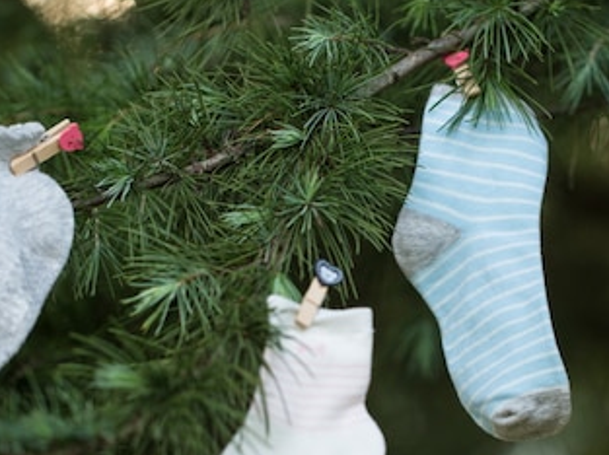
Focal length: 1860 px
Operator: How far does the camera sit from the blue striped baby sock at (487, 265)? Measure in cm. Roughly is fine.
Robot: 66
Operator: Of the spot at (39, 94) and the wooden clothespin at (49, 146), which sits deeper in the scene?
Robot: spot at (39, 94)
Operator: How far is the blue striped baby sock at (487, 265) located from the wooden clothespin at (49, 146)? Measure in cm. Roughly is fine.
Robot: 16
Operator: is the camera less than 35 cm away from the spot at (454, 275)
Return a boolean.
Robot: false
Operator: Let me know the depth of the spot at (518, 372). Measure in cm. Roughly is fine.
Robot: 65
